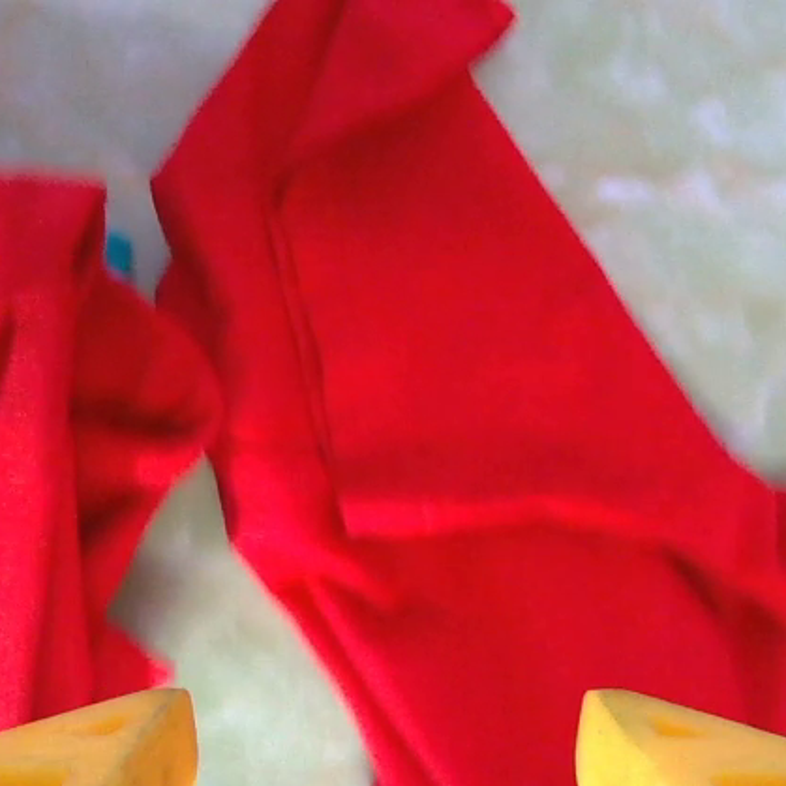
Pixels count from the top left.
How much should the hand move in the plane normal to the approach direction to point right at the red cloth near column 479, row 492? Move 2.3cm right and 2.7cm down.
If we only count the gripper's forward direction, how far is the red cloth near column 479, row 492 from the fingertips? About 8.8cm along the axis.
